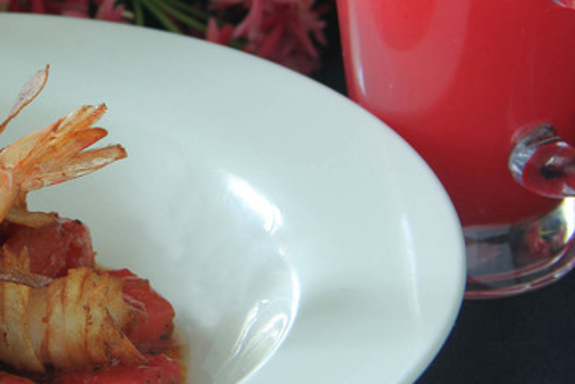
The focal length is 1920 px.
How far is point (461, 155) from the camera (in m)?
0.552
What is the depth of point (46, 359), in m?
0.478
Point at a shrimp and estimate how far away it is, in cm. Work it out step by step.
Pixel: (16, 306)
Endpoints: (16, 144), (48, 364)
Apparent size = √((48 - 16)² + (364 - 144)²) = 222 px
Physical size ≈ 5.5 cm
Depth = focal length · physical size / apparent size = 1920 · 5.5 / 222 = 47.6 cm
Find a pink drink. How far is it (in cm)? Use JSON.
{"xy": [470, 16], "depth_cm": 52.2}
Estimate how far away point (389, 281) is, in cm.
46.3
